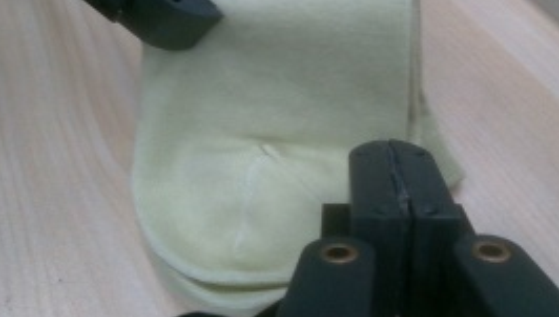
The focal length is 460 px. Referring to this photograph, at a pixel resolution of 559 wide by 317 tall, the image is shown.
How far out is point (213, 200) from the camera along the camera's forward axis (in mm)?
119

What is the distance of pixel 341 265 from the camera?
0.197 feet

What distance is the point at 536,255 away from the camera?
125 millimetres

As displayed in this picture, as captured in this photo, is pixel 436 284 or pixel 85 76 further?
pixel 85 76

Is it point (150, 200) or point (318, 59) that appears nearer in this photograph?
point (318, 59)

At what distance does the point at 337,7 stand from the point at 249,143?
0.043 m

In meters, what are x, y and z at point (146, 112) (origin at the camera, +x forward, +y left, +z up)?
(0.133, 0.036, 0.013)

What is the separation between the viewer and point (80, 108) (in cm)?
18.5

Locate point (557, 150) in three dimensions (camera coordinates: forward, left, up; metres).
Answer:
(0.137, -0.090, 0.003)

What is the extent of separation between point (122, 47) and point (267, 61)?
10.8 cm

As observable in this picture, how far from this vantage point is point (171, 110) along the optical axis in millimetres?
129

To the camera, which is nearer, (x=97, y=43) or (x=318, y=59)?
(x=318, y=59)

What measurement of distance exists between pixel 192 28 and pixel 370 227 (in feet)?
0.247

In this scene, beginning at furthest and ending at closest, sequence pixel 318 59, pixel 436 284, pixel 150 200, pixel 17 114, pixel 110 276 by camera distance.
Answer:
pixel 17 114
pixel 110 276
pixel 150 200
pixel 318 59
pixel 436 284

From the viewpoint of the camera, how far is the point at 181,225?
119mm

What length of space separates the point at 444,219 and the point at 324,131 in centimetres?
5.5

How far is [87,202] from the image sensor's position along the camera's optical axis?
0.165m

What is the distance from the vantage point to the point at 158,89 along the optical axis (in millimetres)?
131

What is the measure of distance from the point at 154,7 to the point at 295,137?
0.046 m

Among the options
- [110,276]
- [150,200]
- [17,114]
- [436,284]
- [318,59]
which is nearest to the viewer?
[436,284]

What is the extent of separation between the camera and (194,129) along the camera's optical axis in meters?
0.125

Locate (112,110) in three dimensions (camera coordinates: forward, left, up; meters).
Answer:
(0.181, 0.062, 0.018)
